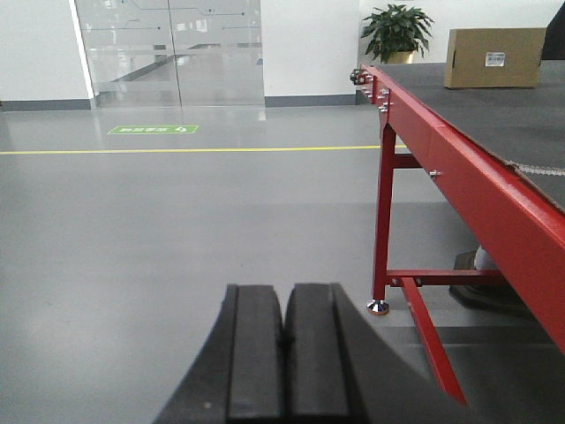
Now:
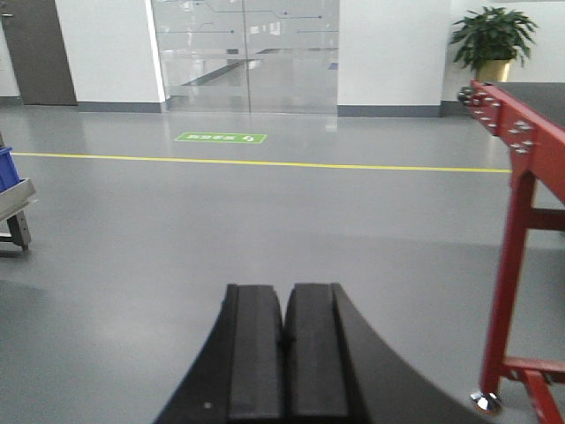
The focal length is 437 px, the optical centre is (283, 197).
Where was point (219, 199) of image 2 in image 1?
[155, 182]
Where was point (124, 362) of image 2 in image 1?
[78, 314]
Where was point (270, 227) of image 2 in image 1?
[204, 202]
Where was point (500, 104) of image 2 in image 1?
[373, 79]
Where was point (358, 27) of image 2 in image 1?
[278, 24]
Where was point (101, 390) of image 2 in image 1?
[59, 337]
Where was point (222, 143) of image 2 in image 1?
[156, 134]
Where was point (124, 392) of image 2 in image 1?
[81, 335]
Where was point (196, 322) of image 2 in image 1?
[141, 280]
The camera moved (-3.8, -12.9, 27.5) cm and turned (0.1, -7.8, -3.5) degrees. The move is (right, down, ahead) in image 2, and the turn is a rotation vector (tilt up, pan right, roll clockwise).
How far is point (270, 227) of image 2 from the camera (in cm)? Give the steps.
In image 1: (204, 202)
Lens distortion: small
Without the rotation = (204, 202) rotated by (-0.1, 7.8, 3.5) degrees = (264, 200)
Shift in y = 200 - 227 = -27 px
Pixels from centre = 200 - 197 = 3 px
Depth = (focal length * move down - pixels from centre * move ahead) / shift = (437 * (-12.9) - 3 * 27.5) / (-27) = (-5637.3 - 82.5) / (-27) = -5719.8 / (-27) = 211.8 cm
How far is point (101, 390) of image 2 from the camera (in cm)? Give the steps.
In image 1: (59, 337)
Lens distortion: small
Without the rotation = (59, 337) rotated by (-0.1, 7.8, 3.5) degrees = (122, 318)
Shift in y = 318 - 390 = -72 px
Pixels from centre = 318 - 197 = 121 px
Depth = (focal length * move down - pixels from centre * move ahead) / shift = (437 * (-12.9) - 121 * 27.5) / (-72) = (-5637.3 - 3327.5) / (-72) = -8964.8 / (-72) = 124.5 cm
